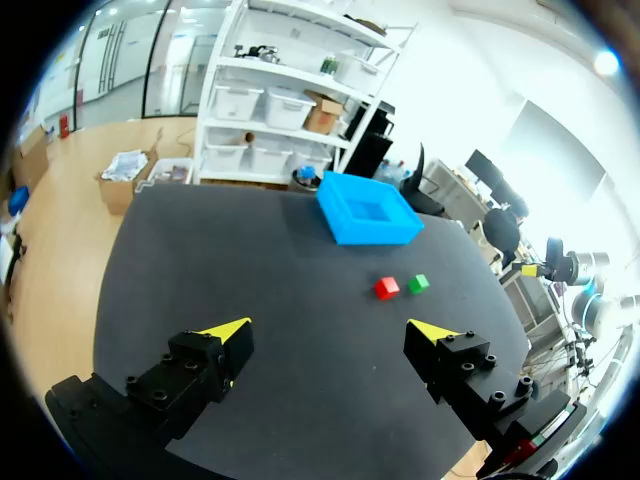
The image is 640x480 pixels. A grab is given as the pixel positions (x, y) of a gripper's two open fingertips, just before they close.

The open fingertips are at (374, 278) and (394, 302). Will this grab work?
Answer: Yes

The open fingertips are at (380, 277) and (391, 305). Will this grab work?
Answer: Yes

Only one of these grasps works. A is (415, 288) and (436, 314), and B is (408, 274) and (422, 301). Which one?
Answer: B

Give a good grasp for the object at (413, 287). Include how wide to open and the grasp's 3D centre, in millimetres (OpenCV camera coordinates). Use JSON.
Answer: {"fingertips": [[403, 274], [425, 299]], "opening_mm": 78, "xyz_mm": [187, 93, 430]}

